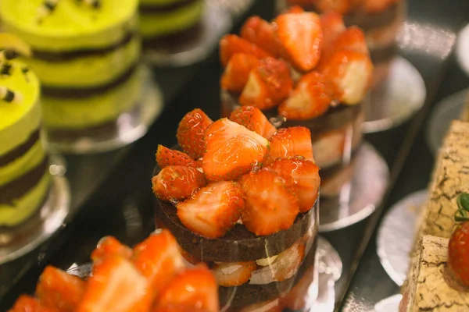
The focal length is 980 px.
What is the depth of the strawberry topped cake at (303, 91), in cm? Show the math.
Endpoints: (329, 11), (330, 196)
True size: about 8.7 cm
Size in pixels = sqrt((330 - 329)^2 + (196 - 11)^2) = 185 px
Distance from the camera = focal length * true size / size in pixels = 980 * 8.7 / 185 = 46.1 cm
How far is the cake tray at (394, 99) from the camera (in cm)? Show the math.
Endpoints: (411, 63), (363, 133)
True size: about 5.0 cm
Size in pixels = sqrt((411 - 363)^2 + (133 - 63)^2) = 85 px
Distance from the camera = focal length * true size / size in pixels = 980 * 5.0 / 85 = 57.6 cm
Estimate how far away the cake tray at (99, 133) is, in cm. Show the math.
Endpoints: (57, 151), (157, 84)
True size: about 6.8 cm
Size in pixels = sqrt((157 - 57)^2 + (151 - 84)^2) = 120 px
Distance from the camera = focal length * true size / size in pixels = 980 * 6.8 / 120 = 55.5 cm
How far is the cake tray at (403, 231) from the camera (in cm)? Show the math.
Endpoints: (424, 189), (398, 286)
True size: about 4.9 cm
Size in pixels = sqrt((424 - 398)^2 + (286 - 189)^2) = 100 px
Distance from the camera = focal length * true size / size in pixels = 980 * 4.9 / 100 = 48.0 cm
